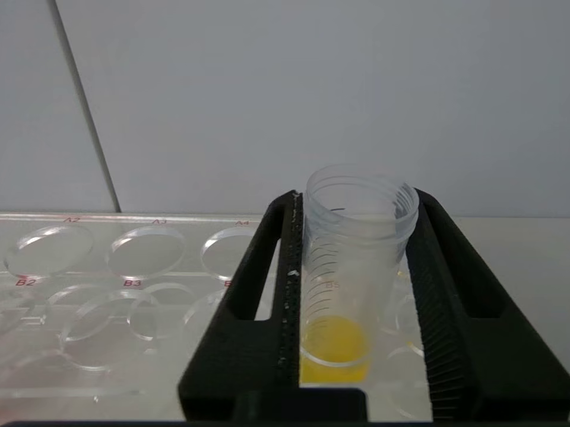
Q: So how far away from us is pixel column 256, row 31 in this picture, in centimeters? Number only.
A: 22.2
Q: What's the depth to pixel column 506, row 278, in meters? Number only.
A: 0.242
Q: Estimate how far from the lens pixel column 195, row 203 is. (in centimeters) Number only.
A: 29.3
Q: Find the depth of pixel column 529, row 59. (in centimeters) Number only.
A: 22.5
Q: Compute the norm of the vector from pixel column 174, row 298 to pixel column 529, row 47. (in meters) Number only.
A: 0.256
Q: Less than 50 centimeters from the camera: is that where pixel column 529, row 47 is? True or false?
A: true
